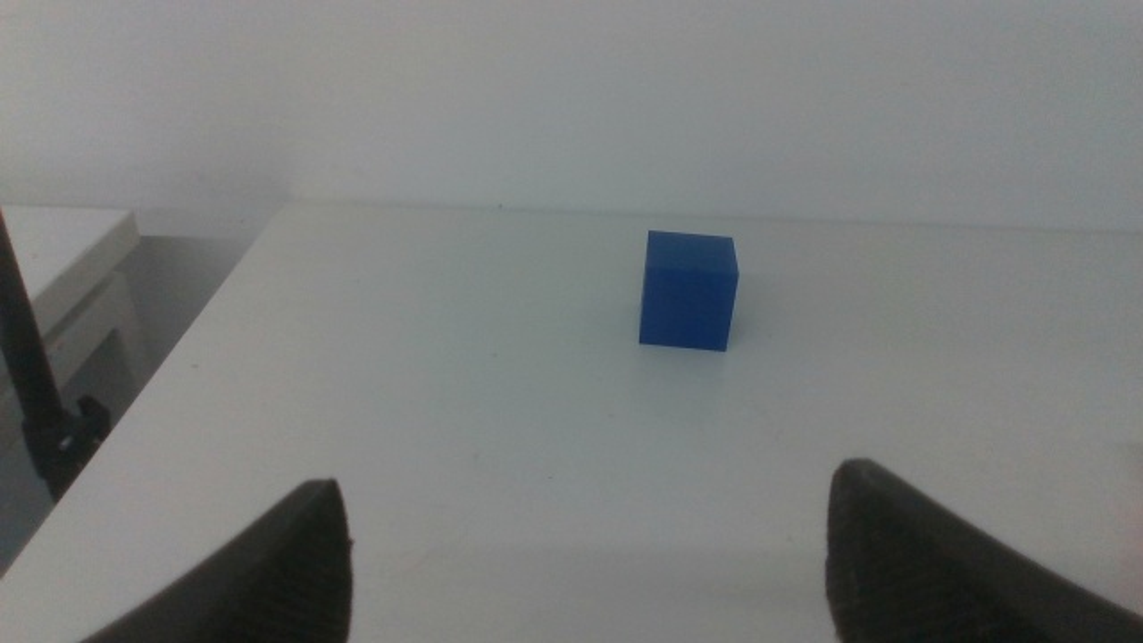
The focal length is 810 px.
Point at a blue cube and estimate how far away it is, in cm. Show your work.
Pixel: (692, 265)
Edge pixels: (684, 347), (695, 235)
Apparent size = √((695 − 684)² + (347 − 235)²) = 113 px
Physical size ≈ 6.6 cm
Depth = focal length × physical size / apparent size = 810 × 6.6 / 113 = 47.3 cm
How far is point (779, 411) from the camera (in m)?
0.42
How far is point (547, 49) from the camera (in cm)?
57.9
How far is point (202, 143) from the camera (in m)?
0.62
